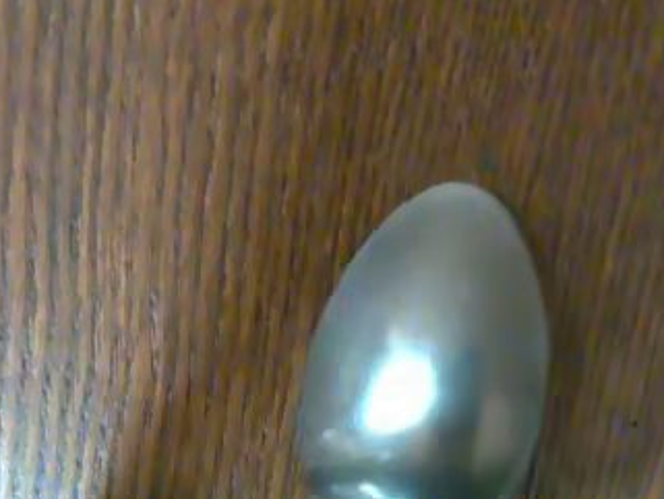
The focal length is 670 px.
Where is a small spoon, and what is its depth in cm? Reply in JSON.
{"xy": [427, 367], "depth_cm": 8.1}
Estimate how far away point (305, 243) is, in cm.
8.3
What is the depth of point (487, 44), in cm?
7.7
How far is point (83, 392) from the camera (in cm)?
8.8
